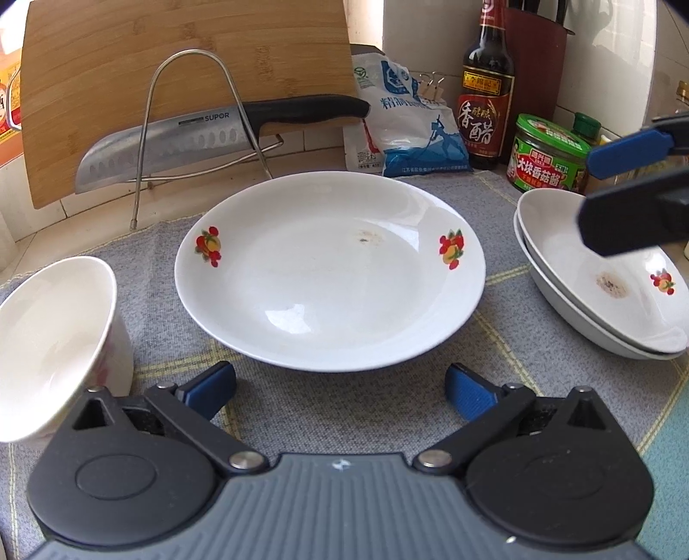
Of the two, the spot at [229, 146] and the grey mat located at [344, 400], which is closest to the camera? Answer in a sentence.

The closer one is the grey mat located at [344, 400].

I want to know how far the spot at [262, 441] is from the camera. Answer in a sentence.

It's about 12.9 centimeters away.

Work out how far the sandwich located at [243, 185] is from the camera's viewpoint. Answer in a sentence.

I don't see a sandwich.

